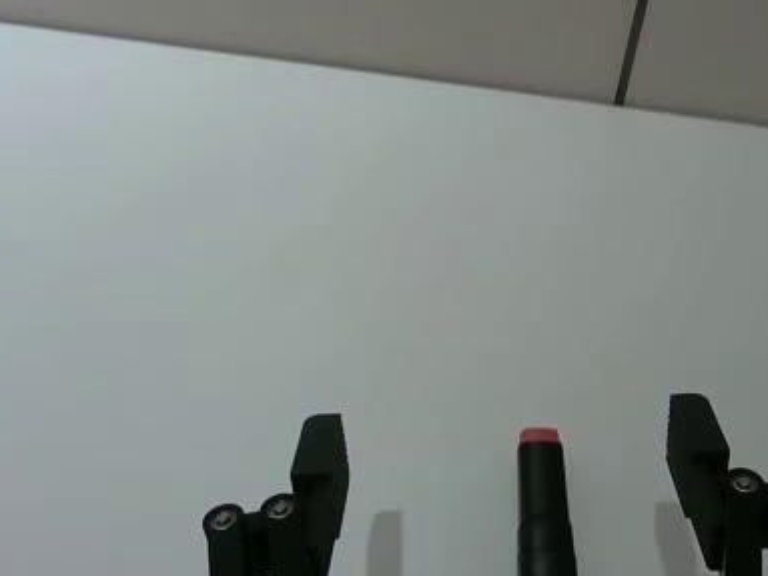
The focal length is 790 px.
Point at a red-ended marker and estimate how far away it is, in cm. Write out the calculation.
Pixel: (538, 504)
Edge pixels: (518, 509), (568, 509)
Size in the image = 568 − 518 = 50 px
True size ≈ 1.3 cm
Depth = focal length × true size / size in the image = 790 × 1.3 / 50 = 20.5 cm
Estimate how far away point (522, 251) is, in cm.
30.8
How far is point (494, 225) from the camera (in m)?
0.32
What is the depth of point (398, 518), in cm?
24.0
